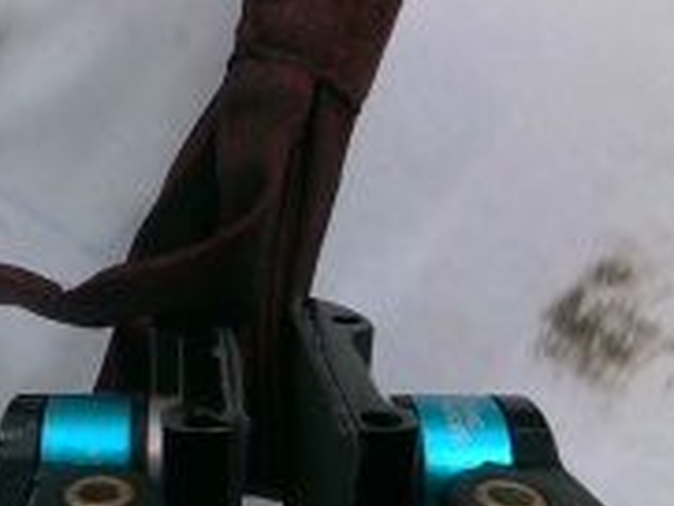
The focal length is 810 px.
Q1. Tell me the distance from the viewpoint to the bunched strap at x=281, y=143. A rough figure will do. Reply in plain English. It may not be in the frame, in which case answer 'skip'.
A1. Maybe 9 cm.

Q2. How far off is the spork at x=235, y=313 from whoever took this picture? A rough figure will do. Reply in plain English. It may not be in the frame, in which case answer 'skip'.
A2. skip

Q3. How far does the spot at x=154, y=459 lie from the point of view of this shot? A rough figure will do. Reply in plain English.
A3. 7 cm or so.

